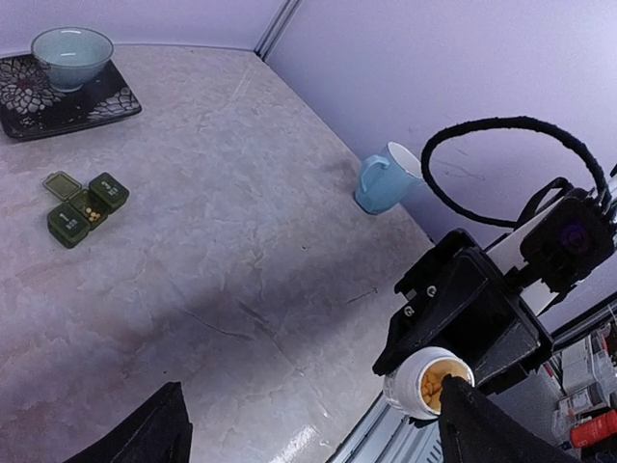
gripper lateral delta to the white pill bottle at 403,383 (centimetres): right by 3
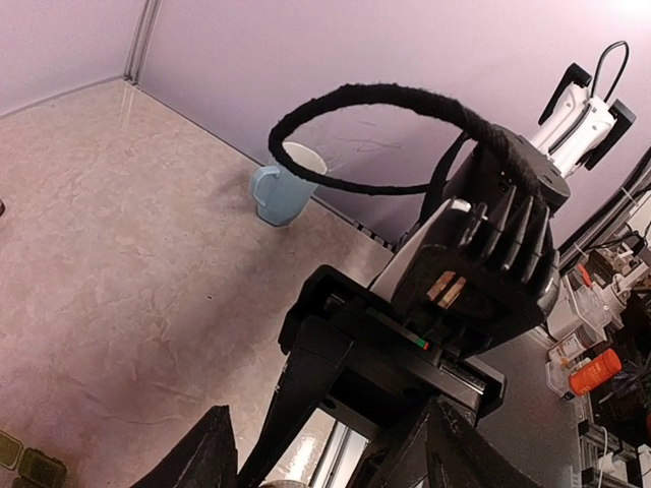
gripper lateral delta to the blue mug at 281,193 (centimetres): left by 6
